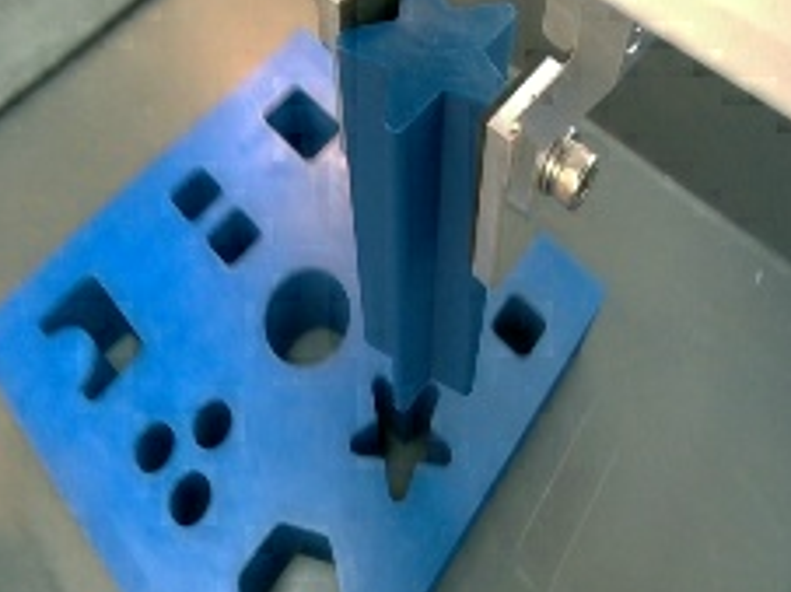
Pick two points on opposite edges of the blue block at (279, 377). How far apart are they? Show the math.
Actual size ≈ 22.7 cm
Endpoints: (117, 201), (447, 558)
Size in pixels = √((447 − 117)² + (558 − 201)²) = 486 px
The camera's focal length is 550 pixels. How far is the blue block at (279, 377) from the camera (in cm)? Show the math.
Depth = focal length × actual size / size in pixels = 550 × 22.7 / 486 = 25.7 cm
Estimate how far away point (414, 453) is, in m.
0.29
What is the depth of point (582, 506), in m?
0.29
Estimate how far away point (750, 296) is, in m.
0.34
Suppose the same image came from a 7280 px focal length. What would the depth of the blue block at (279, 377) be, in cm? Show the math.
Depth = focal length × actual size / size in pixels = 7280 × 22.7 / 486 = 340.0 cm
